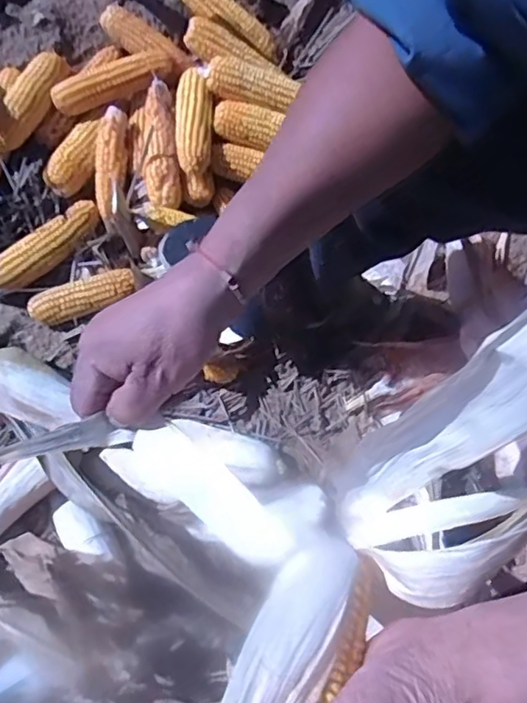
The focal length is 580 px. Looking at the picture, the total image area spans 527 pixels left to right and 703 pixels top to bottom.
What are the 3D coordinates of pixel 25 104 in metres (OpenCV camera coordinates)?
(-0.323, -0.335, 0.831)

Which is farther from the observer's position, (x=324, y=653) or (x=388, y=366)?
(x=388, y=366)

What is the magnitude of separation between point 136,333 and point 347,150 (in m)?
0.155

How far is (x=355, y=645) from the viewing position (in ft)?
0.854

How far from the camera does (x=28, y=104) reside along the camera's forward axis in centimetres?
83.2

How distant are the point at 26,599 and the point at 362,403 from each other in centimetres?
44.5

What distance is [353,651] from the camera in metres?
0.258

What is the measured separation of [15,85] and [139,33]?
0.616ft

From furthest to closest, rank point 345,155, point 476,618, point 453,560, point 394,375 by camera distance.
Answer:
point 394,375
point 345,155
point 453,560
point 476,618

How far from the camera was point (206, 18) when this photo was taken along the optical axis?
2.778ft

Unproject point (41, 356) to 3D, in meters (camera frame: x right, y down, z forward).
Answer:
(-0.301, 0.008, 0.807)

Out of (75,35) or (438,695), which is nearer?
(438,695)

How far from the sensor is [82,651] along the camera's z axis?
0.572 meters

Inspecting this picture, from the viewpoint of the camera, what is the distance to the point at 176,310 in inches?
12.50

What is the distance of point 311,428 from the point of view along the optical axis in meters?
0.772

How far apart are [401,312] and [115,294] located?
1.283 feet

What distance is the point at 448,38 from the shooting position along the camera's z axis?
0.297m

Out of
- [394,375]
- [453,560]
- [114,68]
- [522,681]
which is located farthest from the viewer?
[114,68]

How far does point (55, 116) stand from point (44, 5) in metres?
0.180

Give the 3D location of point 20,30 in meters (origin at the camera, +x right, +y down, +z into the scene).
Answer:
(-0.352, -0.465, 0.895)

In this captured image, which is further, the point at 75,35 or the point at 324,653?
the point at 75,35

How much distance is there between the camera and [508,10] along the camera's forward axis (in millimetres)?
281

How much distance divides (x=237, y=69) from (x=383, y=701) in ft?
2.601
